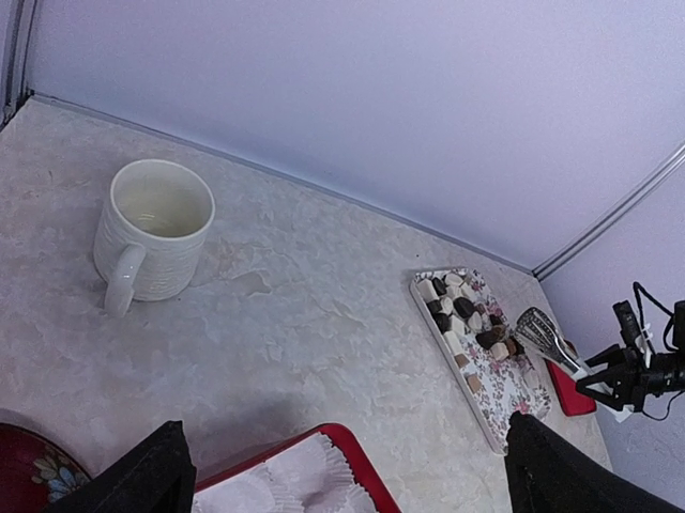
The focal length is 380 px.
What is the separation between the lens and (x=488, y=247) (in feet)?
2.66

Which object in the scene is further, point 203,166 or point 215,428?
point 203,166

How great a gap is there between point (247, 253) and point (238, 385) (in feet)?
0.50

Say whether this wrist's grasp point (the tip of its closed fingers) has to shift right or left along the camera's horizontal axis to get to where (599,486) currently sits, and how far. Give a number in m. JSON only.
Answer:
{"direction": "right", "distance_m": 0.049}

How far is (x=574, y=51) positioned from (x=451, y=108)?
0.769ft

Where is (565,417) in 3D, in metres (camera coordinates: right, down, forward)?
(0.424, 0.306, 0.591)

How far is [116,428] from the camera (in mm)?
225

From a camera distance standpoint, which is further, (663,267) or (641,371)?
(663,267)

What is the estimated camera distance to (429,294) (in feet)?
1.74

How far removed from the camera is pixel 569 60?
46.7 cm

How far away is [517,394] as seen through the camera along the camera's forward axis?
535 mm

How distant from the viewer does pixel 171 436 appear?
0.09m

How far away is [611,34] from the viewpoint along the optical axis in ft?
1.40

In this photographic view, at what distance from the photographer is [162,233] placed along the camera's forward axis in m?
0.34

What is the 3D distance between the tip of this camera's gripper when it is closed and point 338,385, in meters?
0.29

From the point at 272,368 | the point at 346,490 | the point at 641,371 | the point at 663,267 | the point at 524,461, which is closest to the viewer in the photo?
the point at 524,461

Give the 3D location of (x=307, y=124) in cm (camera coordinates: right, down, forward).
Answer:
(-4.9, -18.4, 50.1)

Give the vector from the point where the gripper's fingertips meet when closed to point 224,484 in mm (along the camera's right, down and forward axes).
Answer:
(-92, 123, 149)

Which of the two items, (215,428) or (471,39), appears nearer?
(215,428)

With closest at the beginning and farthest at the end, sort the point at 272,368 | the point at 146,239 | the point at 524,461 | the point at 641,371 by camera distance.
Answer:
1. the point at 524,461
2. the point at 146,239
3. the point at 272,368
4. the point at 641,371

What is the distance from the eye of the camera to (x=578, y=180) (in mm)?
689

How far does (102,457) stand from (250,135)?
0.43m

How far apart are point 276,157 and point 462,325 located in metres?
0.36

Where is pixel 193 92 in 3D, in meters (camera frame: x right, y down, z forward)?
(-0.192, -0.211, 0.426)

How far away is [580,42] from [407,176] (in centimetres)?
37.3

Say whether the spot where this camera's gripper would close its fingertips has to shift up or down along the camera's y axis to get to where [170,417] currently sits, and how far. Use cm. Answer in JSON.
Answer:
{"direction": "down", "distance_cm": 7.5}

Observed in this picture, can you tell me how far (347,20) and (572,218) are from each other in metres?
0.70
